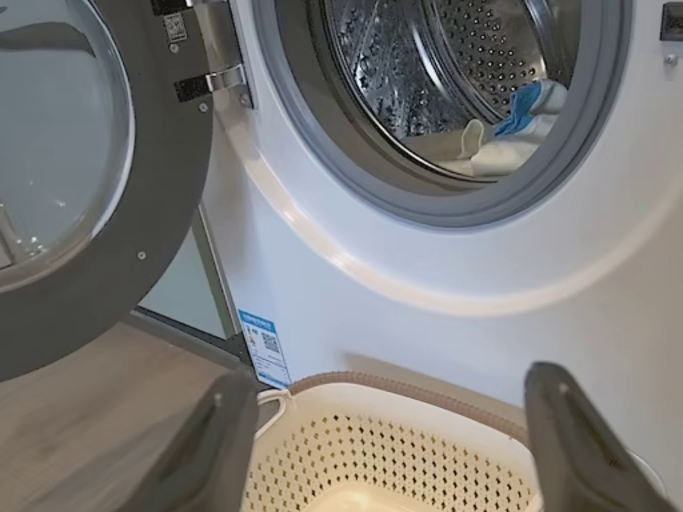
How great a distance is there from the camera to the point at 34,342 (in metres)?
0.591

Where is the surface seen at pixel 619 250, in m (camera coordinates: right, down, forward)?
(0.203, -0.004, 0.465)

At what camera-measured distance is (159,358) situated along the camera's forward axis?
1057mm

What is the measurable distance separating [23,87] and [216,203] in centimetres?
25.0

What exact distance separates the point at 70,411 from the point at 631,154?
2.804 feet

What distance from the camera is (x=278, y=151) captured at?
2.185 feet

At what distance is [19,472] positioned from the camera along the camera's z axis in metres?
0.872

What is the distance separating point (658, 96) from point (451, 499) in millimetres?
440

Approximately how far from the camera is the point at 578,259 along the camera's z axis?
49.7 centimetres

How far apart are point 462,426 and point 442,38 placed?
18.37 inches

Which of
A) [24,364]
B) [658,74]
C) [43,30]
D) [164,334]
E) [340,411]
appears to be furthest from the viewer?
[164,334]

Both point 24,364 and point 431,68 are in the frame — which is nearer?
point 24,364

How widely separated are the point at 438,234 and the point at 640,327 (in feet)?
0.636

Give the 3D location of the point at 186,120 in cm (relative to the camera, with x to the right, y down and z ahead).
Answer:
(-14.1, -12.2, 61.3)

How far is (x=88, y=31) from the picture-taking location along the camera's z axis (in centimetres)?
54.3

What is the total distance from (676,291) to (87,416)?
2.693ft

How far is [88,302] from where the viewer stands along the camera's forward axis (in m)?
0.609

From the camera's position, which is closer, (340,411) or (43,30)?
(43,30)

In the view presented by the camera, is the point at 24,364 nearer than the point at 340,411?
Yes

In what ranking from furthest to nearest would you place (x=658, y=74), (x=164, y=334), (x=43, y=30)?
(x=164, y=334)
(x=43, y=30)
(x=658, y=74)

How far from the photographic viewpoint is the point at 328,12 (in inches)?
24.80

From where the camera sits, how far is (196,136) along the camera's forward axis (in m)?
0.629

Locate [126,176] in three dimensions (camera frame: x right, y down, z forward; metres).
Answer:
(-0.186, -0.067, 0.584)
